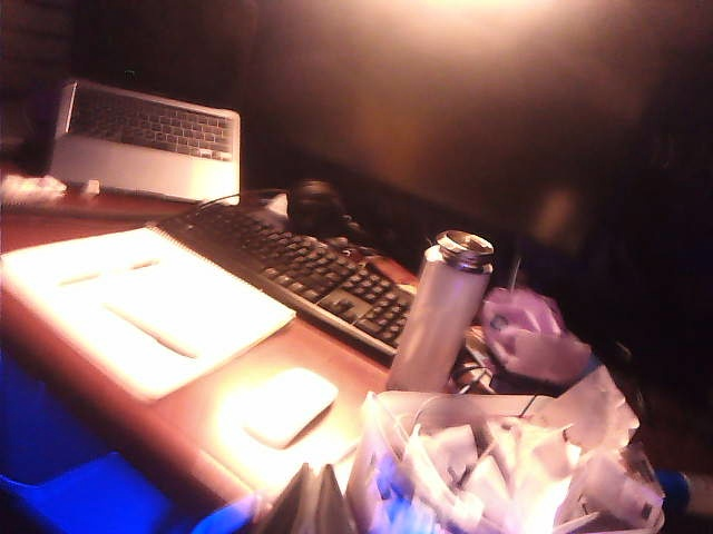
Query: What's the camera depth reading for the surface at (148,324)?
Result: 580 mm
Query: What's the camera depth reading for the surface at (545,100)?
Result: 736 mm
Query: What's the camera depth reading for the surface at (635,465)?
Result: 412 mm
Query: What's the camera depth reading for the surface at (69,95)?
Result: 935 mm
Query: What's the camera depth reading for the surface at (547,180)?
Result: 765 mm
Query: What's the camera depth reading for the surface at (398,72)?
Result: 847 mm
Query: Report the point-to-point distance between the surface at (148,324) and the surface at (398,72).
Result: 562 mm
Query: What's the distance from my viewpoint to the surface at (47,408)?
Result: 518 mm
